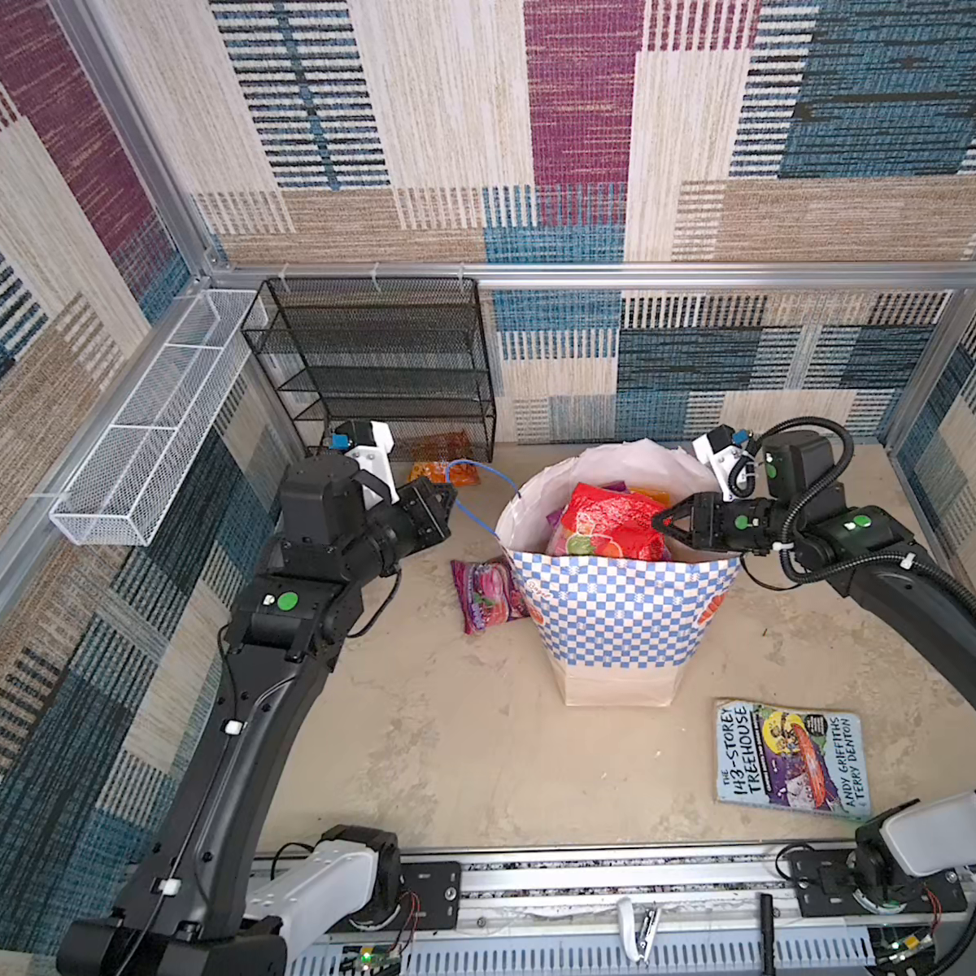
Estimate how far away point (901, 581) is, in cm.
53.0
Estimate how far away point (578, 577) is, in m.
0.749
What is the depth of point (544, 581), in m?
0.752
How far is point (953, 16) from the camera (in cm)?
74.1
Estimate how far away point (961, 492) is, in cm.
108.0
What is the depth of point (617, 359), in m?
1.137
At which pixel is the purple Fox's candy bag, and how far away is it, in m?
(490, 596), 0.982 m
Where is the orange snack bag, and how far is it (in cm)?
(457, 473), 117.0 cm
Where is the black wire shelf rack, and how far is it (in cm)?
(409, 356), 111.7 cm
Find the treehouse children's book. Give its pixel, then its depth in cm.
(769, 754), 83.1 cm
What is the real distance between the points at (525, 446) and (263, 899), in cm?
90.8
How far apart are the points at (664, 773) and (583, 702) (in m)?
0.144
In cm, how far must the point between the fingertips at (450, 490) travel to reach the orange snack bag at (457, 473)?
46.8
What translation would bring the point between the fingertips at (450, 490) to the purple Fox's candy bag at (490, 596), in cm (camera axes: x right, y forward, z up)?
0.9, 27.1, -16.2
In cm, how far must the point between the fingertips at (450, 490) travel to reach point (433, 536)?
11.0
